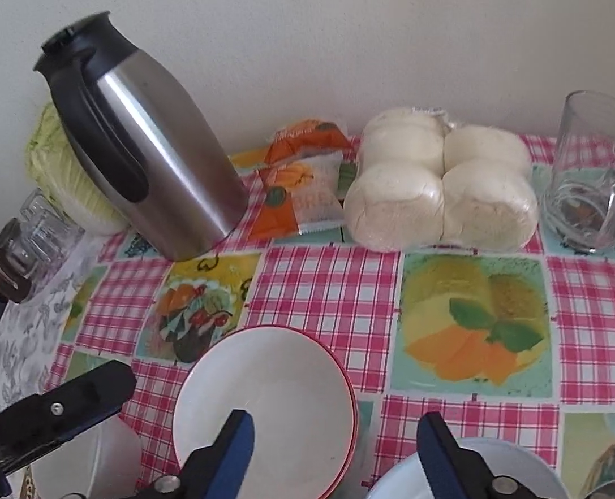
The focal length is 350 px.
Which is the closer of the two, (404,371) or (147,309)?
(404,371)

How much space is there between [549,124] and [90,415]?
0.501 metres

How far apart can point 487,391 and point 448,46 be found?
0.346m

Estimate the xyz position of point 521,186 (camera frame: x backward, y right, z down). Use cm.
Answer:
(-20.7, 14.5, -5.1)

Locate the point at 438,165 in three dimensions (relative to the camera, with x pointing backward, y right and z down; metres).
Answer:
(-0.242, 0.095, -0.066)

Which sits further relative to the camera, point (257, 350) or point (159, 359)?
point (159, 359)

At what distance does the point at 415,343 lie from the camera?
225mm

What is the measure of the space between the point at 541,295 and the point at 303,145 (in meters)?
0.265

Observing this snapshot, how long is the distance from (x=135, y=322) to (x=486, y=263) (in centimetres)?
34.0

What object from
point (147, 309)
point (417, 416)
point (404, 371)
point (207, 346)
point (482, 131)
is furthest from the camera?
point (147, 309)

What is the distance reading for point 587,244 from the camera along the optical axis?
224 millimetres

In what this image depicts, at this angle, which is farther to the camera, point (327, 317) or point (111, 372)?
point (327, 317)

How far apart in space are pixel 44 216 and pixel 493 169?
0.581 metres

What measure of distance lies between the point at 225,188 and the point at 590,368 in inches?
14.16

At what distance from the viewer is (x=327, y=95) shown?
1.334 ft

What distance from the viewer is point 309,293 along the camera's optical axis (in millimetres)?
280

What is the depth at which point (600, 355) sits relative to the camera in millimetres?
170

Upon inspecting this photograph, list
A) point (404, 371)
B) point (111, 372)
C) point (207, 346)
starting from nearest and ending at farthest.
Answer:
point (111, 372) < point (404, 371) < point (207, 346)

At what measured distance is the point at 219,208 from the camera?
35.2 cm

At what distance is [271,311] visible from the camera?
0.282m

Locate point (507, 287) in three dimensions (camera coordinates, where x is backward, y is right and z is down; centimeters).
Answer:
(-22.8, 14.9, 2.2)

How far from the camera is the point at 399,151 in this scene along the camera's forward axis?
9.92 inches

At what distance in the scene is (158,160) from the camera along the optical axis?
28.3cm
